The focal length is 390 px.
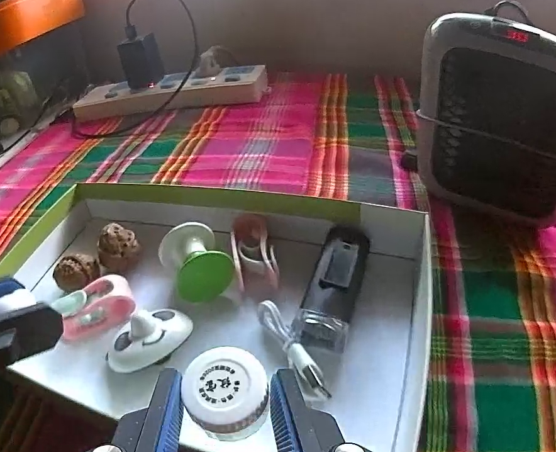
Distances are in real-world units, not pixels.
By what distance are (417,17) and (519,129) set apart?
336mm

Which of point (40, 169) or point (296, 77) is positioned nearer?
point (40, 169)

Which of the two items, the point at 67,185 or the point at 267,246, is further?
the point at 67,185

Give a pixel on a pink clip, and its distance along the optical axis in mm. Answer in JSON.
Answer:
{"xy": [100, 305], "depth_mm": 186}

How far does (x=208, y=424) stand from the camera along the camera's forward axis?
0.325ft

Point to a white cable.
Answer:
(298, 346)

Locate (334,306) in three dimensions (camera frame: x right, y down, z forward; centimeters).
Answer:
(2.6, 3.6, 17.4)

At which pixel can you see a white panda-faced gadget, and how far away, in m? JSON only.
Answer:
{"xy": [150, 343], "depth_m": 0.159}

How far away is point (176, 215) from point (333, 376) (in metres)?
0.145

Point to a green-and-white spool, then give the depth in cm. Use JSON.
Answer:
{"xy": [197, 261], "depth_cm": 18.8}

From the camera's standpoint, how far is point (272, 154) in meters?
0.329

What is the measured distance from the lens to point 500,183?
0.727ft

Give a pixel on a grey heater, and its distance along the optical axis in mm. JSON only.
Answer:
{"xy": [505, 119], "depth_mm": 200}

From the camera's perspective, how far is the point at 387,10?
1.483 feet

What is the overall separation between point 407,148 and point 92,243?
26.3cm

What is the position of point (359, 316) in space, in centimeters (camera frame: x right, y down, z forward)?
(4.2, 4.5, 19.1)

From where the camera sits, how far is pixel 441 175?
0.244 meters

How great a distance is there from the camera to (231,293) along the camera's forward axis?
20.9 cm

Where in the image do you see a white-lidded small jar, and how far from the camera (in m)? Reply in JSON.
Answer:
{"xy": [224, 393], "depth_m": 0.105}

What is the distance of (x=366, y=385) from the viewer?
16.1 centimetres

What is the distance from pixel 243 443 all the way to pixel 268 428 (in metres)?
0.012

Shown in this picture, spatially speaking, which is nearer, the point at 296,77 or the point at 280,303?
the point at 280,303

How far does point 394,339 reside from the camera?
0.178m
